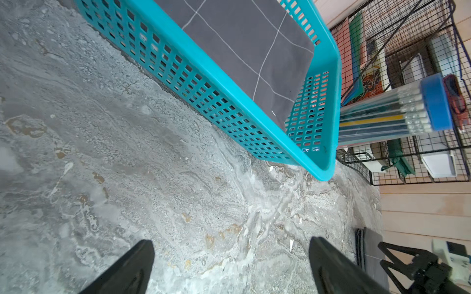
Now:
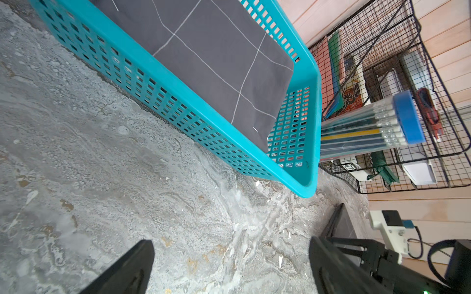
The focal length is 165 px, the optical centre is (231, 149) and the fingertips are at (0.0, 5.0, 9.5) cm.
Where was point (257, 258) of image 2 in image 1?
[269, 239]
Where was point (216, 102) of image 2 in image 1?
[238, 81]
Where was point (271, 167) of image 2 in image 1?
[292, 148]
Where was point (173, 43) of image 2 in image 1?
[195, 21]
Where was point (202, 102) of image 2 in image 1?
[228, 79]
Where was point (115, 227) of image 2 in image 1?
[141, 201]
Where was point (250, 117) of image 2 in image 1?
[268, 100]
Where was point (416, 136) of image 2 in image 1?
[443, 122]
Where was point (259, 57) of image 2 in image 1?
[279, 38]
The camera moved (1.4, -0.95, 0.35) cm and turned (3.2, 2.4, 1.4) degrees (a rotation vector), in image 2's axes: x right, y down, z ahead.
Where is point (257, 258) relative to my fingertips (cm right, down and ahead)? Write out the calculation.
In image 1: (269, 239)
Lens distortion: small
With the camera's turn undone = (269, 239) rotated by (-3.2, -2.4, -1.4) degrees = (265, 250)
Disparity in x = 265 - 257 = 8 px, too small to triangulate
Estimated depth: about 25.4 cm
Right of the camera: about 3.9 cm
Down from the camera: about 15.8 cm
From the fingertips = (right, down, depth) - fingertips = (3.9, 15.8, 25.4) - (0.0, 5.0, 9.5) = (3.9, 10.8, 15.9) cm
Between the fingers? no
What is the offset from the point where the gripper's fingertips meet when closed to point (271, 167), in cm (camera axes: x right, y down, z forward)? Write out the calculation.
In image 1: (292, 148)
Lens distortion: small
With the camera's turn undone = (292, 148) rotated by (-3.2, -2.4, -1.4) degrees = (284, 156)
Disparity in x = 284 - 271 = 13 px
Pixels from centre = 284 - 231 = 53 px
Depth = (focal length * move right - pixels from centre * move ahead) / disparity = (165 * 1.4 - 53 * 0.35) / 13 = (231 - 18.55) / 13 = 212.45 / 13 = 16.3 cm
Right of the camera = (x - centre x) * depth / focal length = (271 - 231) * 16.3 / 165 = 4.0 cm
Down from the camera = (y - centre y) * depth / focal length = (167 - 149) * 16.3 / 165 = 1.8 cm
From the fingertips = (right, down, depth) - fingertips = (4.0, 1.8, 16.3) - (0.0, 5.0, 9.5) = (4.0, -3.2, 6.8) cm
Between the fingers? no
